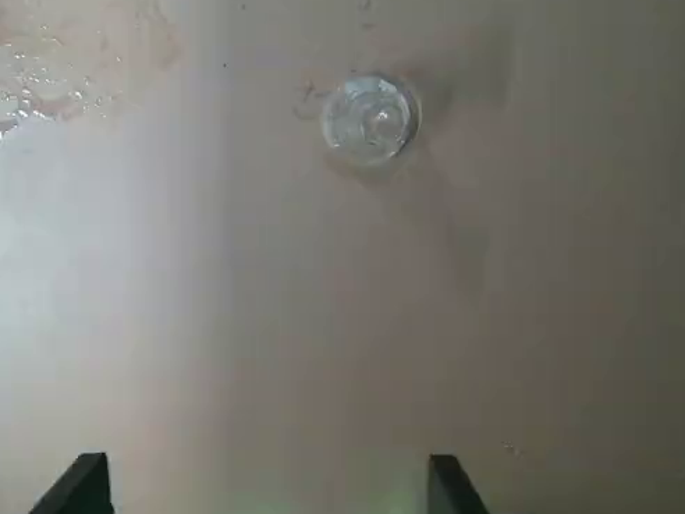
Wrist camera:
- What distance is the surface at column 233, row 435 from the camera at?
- Seen from the camera, the surface at column 233, row 435 lies at a depth of 624 mm.
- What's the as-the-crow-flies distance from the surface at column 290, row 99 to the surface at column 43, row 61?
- The segment joining the surface at column 290, row 99 and the surface at column 43, row 61 has a length of 245 mm.
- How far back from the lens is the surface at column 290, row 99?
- The distance between the camera and the surface at column 290, row 99 comes out to 533 mm.
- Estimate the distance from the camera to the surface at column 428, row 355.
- The estimated depth of the surface at column 428, row 355 from the camera is 610 mm.
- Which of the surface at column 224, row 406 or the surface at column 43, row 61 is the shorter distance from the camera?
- Of the surface at column 224, row 406 and the surface at column 43, row 61, the one in front from the camera's view is the surface at column 43, row 61.
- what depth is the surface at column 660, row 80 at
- The surface at column 660, row 80 sits 548 mm from the camera.
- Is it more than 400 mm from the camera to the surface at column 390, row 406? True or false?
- true
